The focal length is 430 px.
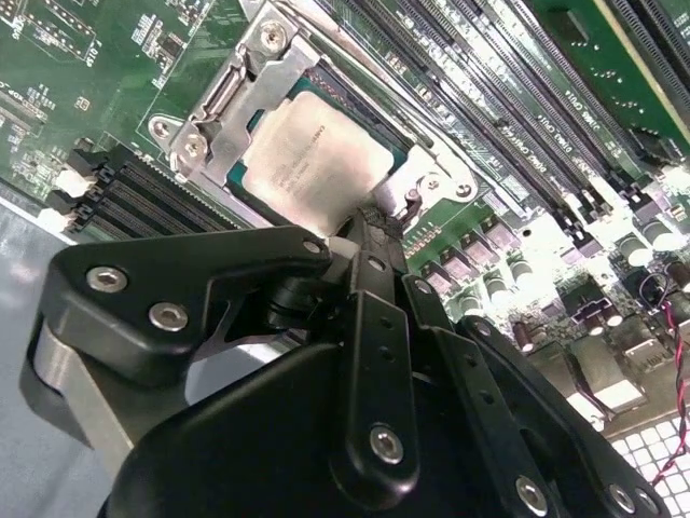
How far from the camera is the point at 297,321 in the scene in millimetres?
109

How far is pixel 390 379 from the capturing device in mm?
76

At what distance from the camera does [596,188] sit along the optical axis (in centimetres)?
14.6

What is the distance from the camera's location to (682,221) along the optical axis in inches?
6.19

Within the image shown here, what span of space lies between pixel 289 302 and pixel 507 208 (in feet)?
0.313

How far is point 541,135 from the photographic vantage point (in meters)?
0.139

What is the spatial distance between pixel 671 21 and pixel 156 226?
0.180 meters

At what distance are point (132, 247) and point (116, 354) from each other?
0.022 m

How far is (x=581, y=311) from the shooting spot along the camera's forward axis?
17.2cm

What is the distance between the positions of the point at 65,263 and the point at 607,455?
108 mm

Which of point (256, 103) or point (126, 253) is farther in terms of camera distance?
point (256, 103)

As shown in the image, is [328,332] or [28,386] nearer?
[28,386]

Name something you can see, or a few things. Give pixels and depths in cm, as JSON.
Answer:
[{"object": "cover", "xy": [229, 96], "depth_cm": 13.6}, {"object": "chip", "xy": [314, 146], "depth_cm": 14.1}, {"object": "board", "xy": [98, 97], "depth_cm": 14.4}]

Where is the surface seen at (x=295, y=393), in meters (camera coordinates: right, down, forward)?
(-0.008, 0.023, 0.072)

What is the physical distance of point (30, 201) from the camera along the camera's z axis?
169 mm

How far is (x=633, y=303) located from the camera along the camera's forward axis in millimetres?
180

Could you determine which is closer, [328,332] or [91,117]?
[328,332]

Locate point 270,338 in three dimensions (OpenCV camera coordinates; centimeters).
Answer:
(-1.8, 2.1, 10.8)
